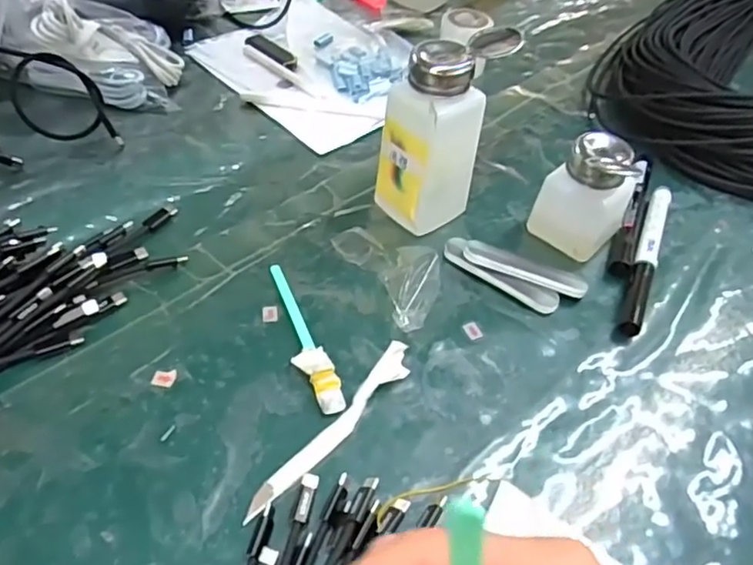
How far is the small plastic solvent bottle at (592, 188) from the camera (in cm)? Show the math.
Edge pixels: (623, 139), (555, 248)
Real size across the line of sight ≈ 9.0 cm
Size in pixels = √((623 − 555)² + (248 − 139)²) = 128 px
Focal length ≈ 610 px
Distance = focal length × real size ÷ size in pixels = 610 × 9.0 ÷ 128 = 42.9 cm
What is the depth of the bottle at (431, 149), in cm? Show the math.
Edge pixels: (447, 39), (414, 234)
Real size across the line of sight ≈ 13.5 cm
Size in pixels = √((447 − 414)² + (234 − 39)²) = 198 px
Distance = focal length × real size ÷ size in pixels = 610 × 13.5 ÷ 198 = 41.6 cm
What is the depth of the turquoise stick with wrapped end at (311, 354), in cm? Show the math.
Edge pixels: (269, 267), (345, 407)
Real size across the line of sight ≈ 9.8 cm
Size in pixels = √((345 − 269)² + (407 − 267)²) = 159 px
Distance = focal length × real size ÷ size in pixels = 610 × 9.8 ÷ 159 = 37.6 cm
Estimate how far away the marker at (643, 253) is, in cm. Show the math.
Edge pixels: (664, 186), (627, 335)
Real size across the line of sight ≈ 11.0 cm
Size in pixels = √((664 − 627)² + (335 − 186)²) = 154 px
Distance = focal length × real size ÷ size in pixels = 610 × 11.0 ÷ 154 = 43.6 cm
